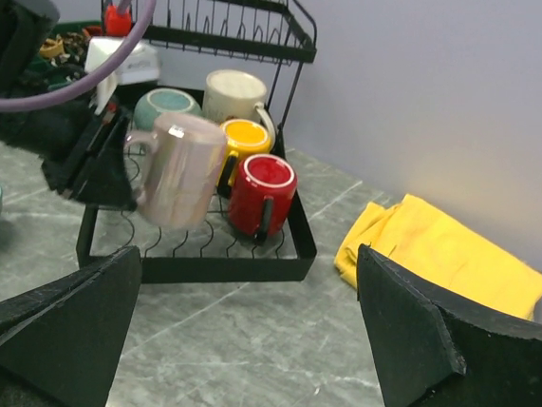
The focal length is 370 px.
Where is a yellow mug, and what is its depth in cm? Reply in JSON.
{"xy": [249, 139], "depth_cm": 54.9}
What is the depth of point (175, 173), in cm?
39.1
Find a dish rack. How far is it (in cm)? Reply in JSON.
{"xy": [200, 20], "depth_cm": 70.9}
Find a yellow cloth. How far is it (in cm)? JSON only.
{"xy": [411, 232], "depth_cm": 60.1}
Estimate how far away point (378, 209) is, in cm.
63.8
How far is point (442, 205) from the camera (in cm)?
68.6
